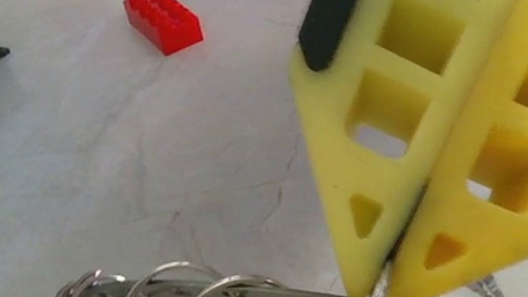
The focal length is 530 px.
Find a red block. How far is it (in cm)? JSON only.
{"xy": [163, 20], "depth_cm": 37.1}
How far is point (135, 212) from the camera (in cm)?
27.5
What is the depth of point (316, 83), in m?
0.073
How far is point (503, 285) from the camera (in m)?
0.239
